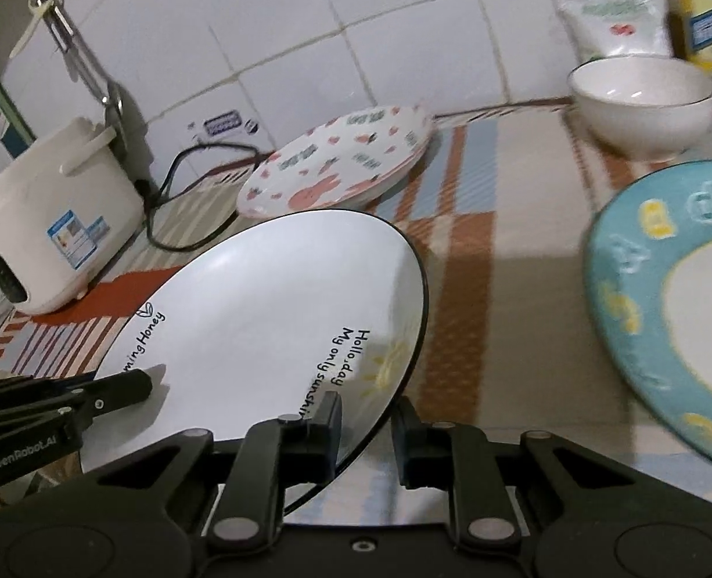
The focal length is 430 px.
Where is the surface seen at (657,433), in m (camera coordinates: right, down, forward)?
(0.124, 0.058, 0.139)

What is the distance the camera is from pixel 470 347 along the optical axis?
215mm

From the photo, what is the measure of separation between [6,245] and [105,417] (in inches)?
15.55

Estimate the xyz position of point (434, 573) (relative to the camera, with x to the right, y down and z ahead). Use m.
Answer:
(0.010, 0.038, 0.048)

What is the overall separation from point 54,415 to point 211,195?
1.420ft

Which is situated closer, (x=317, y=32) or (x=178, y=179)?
(x=317, y=32)

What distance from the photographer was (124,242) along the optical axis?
562mm

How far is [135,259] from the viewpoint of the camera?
50.2cm

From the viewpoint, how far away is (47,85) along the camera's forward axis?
0.544 m

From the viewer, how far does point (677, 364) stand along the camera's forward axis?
0.148 m

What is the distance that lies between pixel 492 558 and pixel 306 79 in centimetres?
51.7

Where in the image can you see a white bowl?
(642, 103)

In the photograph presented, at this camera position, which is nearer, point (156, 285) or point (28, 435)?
point (28, 435)

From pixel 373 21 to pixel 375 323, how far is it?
36.6 centimetres

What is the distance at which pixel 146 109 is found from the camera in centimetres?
55.3

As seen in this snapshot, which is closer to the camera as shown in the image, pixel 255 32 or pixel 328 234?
pixel 328 234

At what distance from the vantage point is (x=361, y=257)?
0.703 ft

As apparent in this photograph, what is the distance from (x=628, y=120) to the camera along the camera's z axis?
0.752ft
